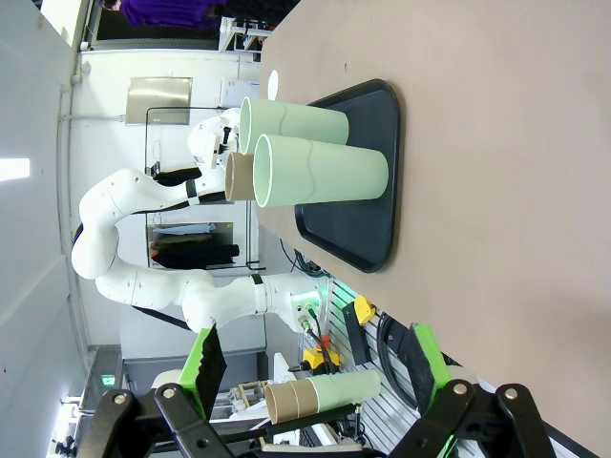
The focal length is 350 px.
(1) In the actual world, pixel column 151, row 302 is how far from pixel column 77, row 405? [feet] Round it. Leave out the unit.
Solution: 11
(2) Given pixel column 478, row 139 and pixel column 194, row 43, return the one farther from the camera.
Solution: pixel column 194, row 43
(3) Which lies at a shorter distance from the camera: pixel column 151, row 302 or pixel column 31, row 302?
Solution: pixel column 151, row 302
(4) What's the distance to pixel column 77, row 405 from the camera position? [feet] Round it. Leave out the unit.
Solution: 9
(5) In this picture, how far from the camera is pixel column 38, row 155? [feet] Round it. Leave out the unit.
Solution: 9
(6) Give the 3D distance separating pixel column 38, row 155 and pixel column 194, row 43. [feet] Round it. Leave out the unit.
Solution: 8
